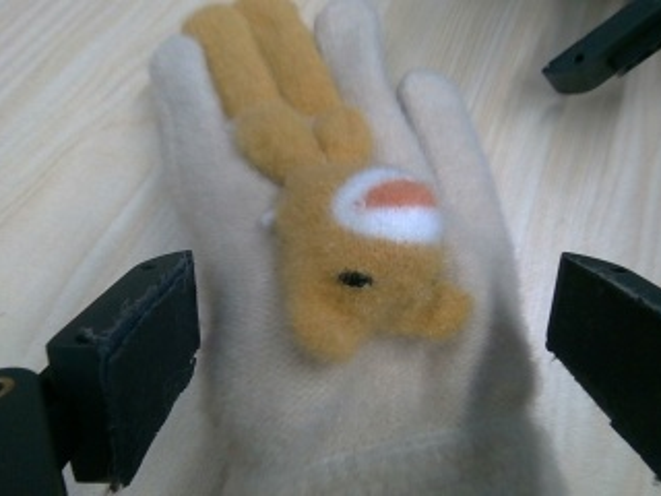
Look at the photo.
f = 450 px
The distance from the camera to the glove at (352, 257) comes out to 83 millimeters.
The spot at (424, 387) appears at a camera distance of 117 millimeters.
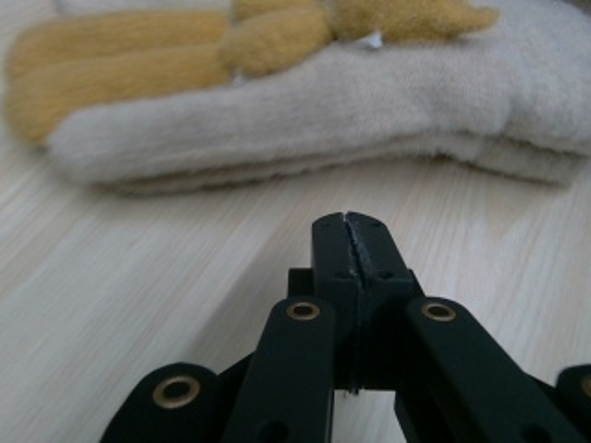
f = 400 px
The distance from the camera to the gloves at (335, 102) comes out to 122 millimeters.
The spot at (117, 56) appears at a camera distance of 140 millimeters.
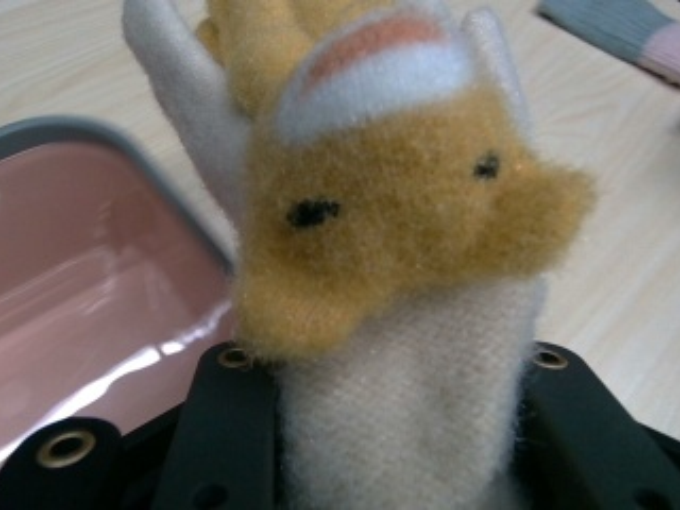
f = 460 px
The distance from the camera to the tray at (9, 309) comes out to 222 millimeters.
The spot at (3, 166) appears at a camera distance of 177 millimeters.
